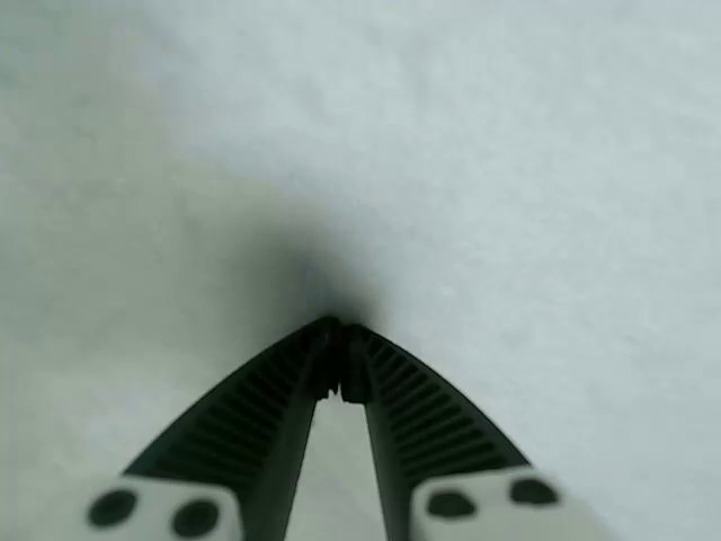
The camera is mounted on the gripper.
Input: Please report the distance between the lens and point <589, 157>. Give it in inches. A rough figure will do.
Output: Approx. 5 in
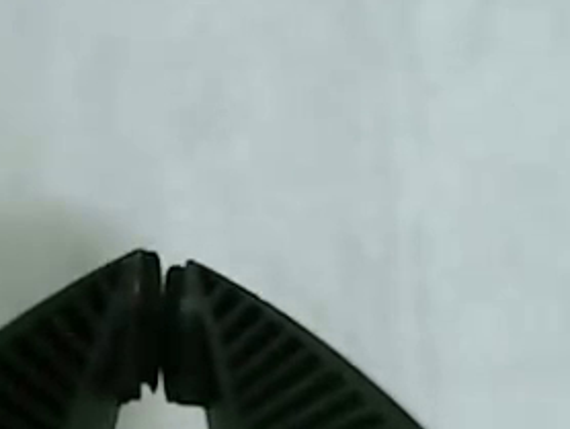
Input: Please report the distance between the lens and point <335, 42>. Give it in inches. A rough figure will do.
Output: Approx. 6 in
